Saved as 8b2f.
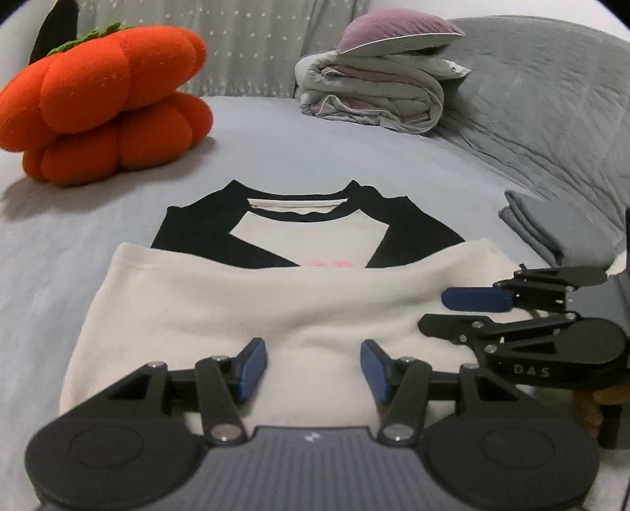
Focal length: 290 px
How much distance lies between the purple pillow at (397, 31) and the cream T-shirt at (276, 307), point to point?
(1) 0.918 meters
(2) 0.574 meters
(1)
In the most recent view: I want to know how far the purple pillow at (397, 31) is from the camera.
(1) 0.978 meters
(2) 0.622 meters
(2)
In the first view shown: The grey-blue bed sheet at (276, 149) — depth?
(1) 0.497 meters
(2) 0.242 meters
(1)
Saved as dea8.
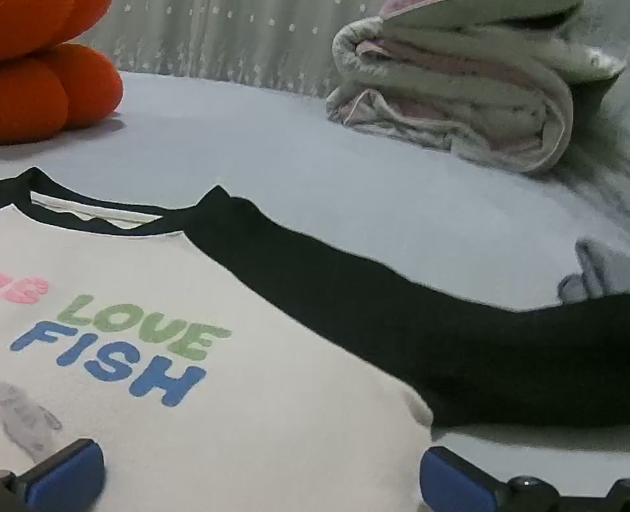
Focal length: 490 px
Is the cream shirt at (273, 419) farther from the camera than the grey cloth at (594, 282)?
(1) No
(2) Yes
(1)
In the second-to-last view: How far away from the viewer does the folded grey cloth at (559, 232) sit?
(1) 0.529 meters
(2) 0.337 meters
(2)
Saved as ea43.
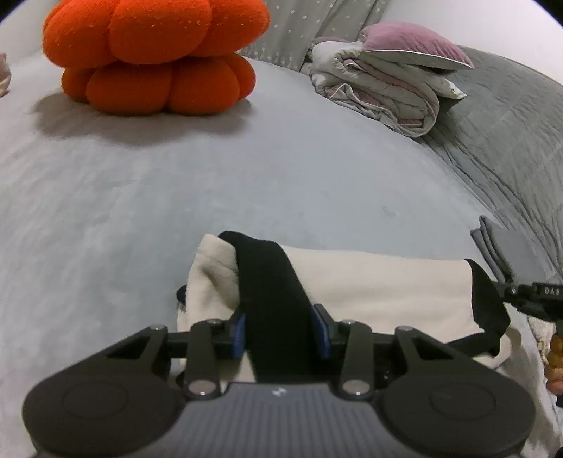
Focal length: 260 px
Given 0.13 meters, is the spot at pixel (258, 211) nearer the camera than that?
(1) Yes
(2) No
(2)
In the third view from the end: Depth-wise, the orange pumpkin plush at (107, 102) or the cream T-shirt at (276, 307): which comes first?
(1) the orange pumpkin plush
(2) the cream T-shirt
(2)
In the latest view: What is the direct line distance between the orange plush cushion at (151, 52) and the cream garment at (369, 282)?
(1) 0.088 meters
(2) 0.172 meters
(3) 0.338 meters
(3)
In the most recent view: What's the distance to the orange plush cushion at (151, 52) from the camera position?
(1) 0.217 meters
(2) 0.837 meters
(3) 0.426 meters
(1)
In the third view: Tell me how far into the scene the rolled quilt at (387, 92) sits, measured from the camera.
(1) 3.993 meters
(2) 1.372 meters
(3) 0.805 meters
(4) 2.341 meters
(3)
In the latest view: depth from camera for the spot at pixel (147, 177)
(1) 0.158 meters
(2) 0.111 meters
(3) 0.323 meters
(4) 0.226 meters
(4)
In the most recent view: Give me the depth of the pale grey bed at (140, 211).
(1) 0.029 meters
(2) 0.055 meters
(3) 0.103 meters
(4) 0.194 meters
(4)
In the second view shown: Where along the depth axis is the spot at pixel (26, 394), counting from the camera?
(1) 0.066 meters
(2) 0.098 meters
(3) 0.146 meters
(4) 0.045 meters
(3)
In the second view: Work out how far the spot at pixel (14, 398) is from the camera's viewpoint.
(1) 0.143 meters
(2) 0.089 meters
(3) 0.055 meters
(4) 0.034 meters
(1)
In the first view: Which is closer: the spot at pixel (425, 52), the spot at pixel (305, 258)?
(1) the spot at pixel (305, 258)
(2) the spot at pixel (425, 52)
(1)
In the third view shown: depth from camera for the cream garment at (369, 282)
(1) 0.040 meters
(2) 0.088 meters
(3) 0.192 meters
(3)
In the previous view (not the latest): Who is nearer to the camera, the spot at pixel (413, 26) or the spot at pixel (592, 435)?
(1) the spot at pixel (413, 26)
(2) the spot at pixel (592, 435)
(2)
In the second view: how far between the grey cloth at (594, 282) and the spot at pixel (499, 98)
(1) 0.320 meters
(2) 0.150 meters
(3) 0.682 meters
(3)
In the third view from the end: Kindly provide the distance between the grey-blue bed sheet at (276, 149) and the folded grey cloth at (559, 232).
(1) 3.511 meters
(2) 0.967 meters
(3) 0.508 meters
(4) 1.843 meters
(3)
